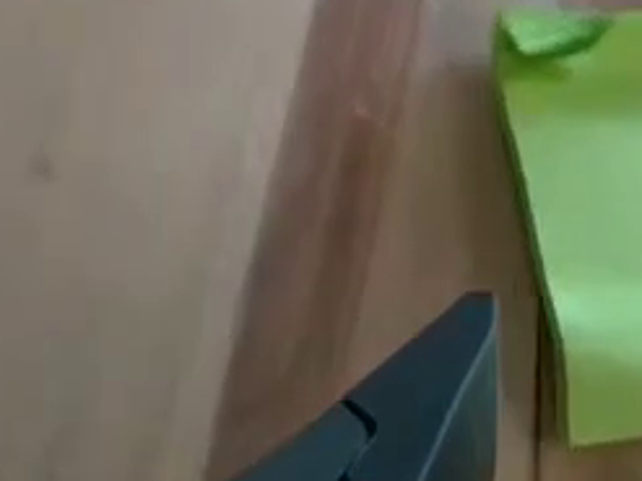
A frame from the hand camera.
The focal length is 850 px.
When pixel x=547, y=1 and pixel x=97, y=352 are compared by distance to the camera, the closer is pixel x=97, y=352.
Comparing pixel x=365, y=305 with pixel x=380, y=6, the object at greater depth is pixel x=380, y=6.
The distance from the camera to pixel x=443, y=110 is 14 cm.
